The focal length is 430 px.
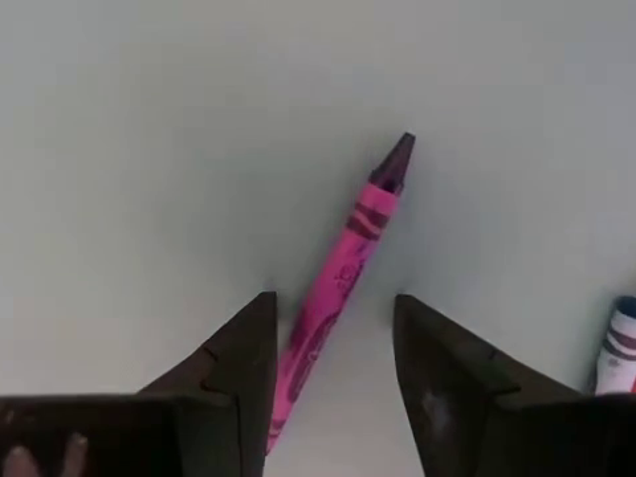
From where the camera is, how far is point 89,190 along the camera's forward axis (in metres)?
0.101

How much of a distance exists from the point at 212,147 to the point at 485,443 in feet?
0.260

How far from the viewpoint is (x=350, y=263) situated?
101 mm

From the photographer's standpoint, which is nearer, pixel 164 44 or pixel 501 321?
pixel 164 44

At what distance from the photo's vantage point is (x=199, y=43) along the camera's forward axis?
0.093m

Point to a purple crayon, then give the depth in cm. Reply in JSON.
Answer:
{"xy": [343, 270], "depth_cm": 10.1}

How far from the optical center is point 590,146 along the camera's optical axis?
4.08 inches

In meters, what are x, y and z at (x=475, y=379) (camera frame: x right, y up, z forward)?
(0.023, -0.021, 0.065)

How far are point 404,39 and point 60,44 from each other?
76mm

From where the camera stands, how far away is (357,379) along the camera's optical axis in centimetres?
12.1

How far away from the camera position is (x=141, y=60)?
9.3cm

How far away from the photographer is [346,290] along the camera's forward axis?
0.103m

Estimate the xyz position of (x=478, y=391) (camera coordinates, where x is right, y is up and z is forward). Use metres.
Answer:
(0.023, -0.022, 0.063)

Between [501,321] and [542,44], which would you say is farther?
[501,321]

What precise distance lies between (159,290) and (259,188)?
38 mm

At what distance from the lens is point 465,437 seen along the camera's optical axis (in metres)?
0.067

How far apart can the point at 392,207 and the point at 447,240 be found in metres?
0.020
